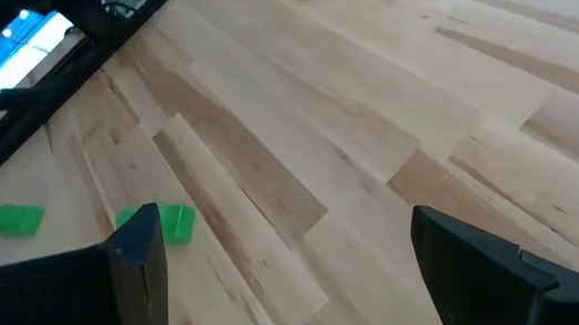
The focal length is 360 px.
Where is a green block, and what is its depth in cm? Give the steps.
Location: (11, 220)
Edge pixels: (11, 205), (11, 236)
Size in the image = 236 − 205 = 31 px
Real size ≈ 3.8 cm
Distance from the camera = focal length × real size / size in the image = 360 × 3.8 / 31 = 44.1 cm
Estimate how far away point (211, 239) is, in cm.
32.0
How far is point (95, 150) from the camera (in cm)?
45.6
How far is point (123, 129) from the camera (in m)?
0.45
